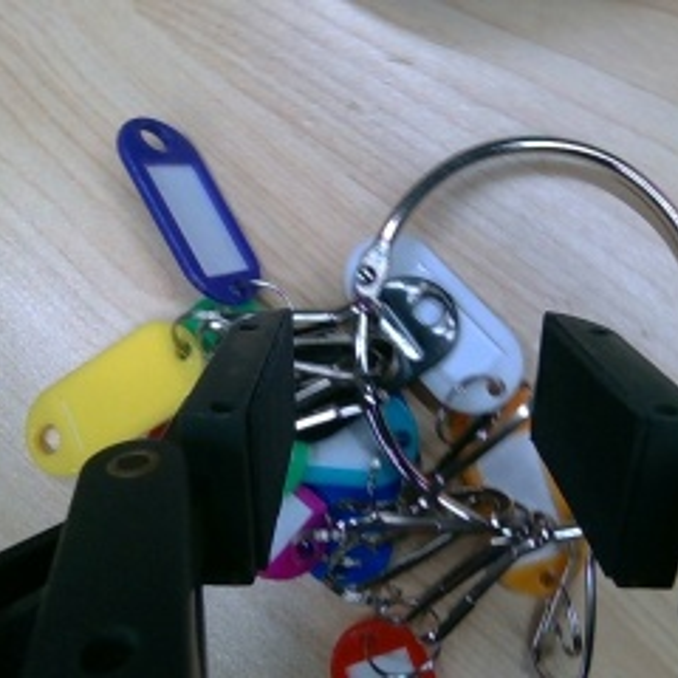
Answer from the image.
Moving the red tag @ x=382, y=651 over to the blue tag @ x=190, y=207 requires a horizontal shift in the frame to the left.
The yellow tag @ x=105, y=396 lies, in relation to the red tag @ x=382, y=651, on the left side of it in the image.
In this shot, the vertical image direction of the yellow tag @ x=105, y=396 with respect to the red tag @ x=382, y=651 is up.
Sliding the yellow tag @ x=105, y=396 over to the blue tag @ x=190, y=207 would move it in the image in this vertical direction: up.
